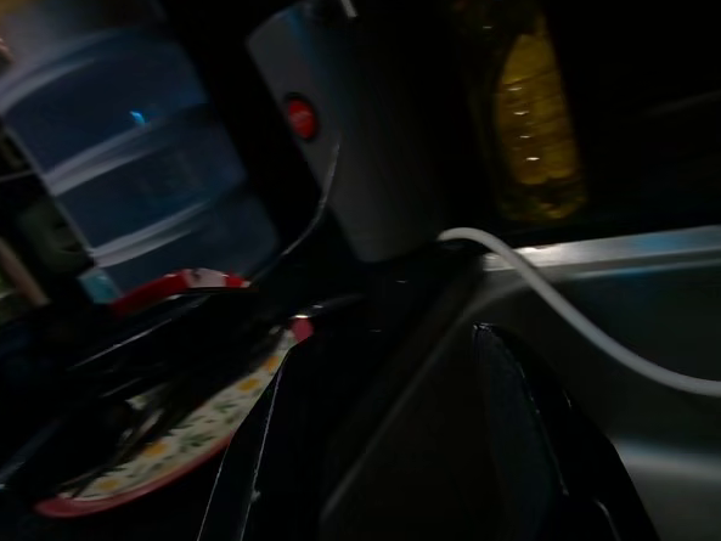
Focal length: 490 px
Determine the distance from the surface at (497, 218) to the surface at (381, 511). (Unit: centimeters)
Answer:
28.0
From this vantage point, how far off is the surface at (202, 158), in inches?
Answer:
23.0
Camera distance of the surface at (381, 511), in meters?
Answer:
0.299
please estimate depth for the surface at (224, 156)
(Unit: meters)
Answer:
0.606
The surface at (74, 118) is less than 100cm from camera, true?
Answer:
Yes.
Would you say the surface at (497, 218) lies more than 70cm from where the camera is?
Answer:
No.
